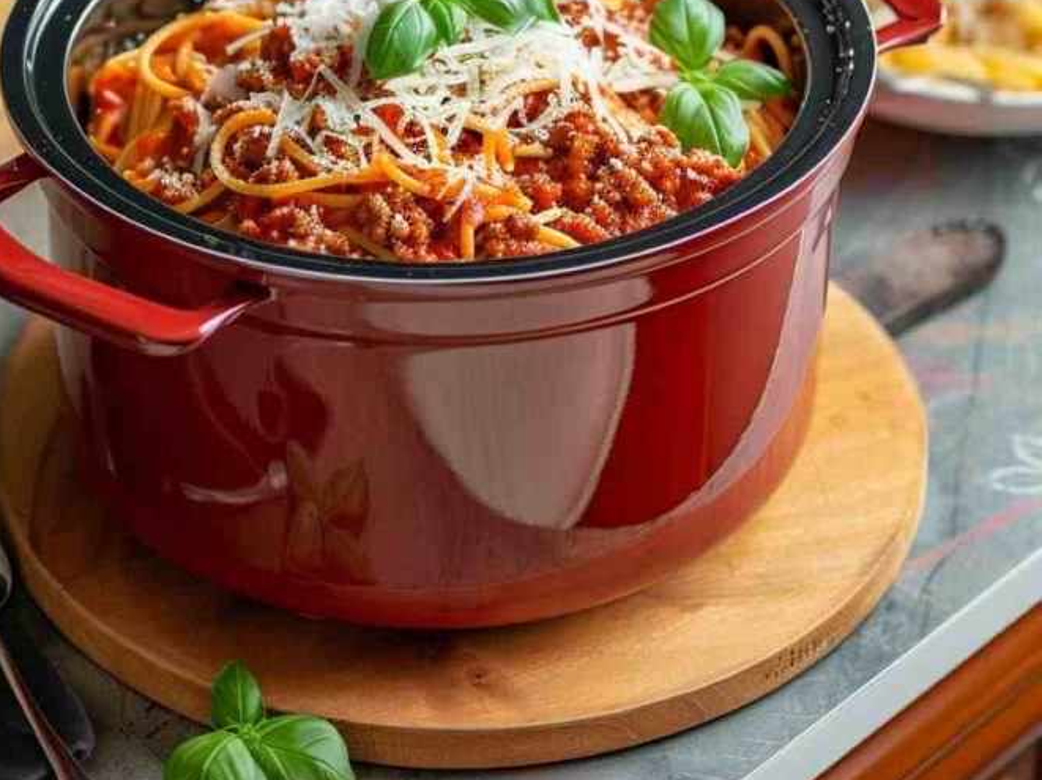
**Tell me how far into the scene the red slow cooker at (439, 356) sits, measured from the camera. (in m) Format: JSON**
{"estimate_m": 1.004}

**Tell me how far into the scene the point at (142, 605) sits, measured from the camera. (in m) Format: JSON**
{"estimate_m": 1.086}

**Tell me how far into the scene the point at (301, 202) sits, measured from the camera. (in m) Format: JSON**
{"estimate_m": 1.053}

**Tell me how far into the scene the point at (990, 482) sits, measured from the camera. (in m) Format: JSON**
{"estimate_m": 1.152}

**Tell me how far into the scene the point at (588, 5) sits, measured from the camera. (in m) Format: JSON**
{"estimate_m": 1.123}

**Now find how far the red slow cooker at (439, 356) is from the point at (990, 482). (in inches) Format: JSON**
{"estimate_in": 9.3}

